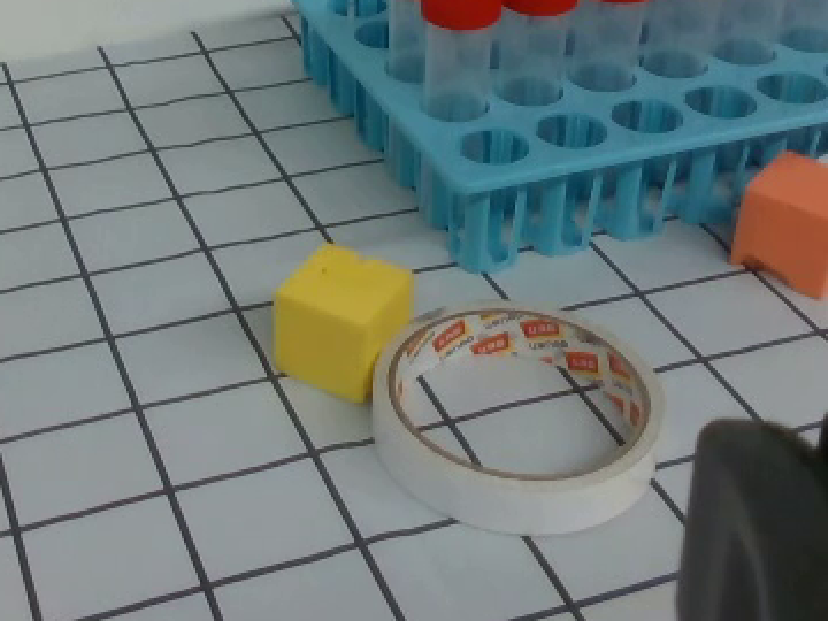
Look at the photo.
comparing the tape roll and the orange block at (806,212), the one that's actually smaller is the orange block.
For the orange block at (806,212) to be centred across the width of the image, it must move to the left.
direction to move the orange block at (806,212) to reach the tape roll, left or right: left
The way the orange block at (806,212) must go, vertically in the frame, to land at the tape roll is down.
